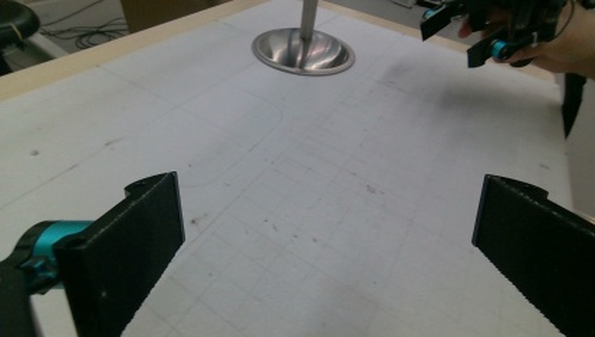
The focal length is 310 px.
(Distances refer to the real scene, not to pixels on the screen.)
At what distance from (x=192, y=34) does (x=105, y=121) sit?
216mm

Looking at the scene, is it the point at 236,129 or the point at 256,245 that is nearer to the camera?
the point at 256,245

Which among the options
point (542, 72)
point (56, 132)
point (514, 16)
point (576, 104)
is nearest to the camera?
point (56, 132)

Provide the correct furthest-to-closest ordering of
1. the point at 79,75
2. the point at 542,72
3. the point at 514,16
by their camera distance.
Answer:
the point at 542,72 > the point at 79,75 > the point at 514,16

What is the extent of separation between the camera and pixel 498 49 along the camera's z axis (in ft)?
0.96

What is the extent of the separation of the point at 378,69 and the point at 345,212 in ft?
0.87

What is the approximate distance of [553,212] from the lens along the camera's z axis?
0.07 metres

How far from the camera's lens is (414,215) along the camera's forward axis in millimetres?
249

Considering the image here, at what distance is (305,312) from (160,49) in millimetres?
369

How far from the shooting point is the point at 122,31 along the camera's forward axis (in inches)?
69.01

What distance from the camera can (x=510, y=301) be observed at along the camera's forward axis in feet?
0.67

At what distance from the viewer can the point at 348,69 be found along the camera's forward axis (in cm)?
41.5

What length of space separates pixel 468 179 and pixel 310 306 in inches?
7.81

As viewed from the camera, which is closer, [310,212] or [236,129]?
[310,212]

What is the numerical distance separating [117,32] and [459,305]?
6.905ft

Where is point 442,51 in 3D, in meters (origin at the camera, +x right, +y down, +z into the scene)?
(0.240, -0.194, 0.501)

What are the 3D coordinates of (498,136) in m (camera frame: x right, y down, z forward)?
(0.228, -0.036, 0.343)

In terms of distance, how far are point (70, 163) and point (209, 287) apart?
0.529ft

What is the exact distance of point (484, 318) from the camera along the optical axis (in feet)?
0.64

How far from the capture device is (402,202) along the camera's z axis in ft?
0.84

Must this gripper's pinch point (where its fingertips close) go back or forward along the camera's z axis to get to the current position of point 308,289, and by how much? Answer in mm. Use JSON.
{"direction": "forward", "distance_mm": 82}

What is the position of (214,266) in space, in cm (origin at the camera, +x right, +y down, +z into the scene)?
(-5.5, 6.4, 19.9)

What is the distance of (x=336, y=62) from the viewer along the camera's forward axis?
417 millimetres

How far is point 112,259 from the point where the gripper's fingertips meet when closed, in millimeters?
71

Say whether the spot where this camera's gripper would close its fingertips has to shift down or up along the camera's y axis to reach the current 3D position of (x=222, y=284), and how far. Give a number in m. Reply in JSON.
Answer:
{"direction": "down", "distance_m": 0.066}

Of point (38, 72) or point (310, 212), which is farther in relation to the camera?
point (38, 72)

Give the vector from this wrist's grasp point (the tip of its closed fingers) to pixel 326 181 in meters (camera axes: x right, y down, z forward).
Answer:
(0.015, 0.004, 0.151)
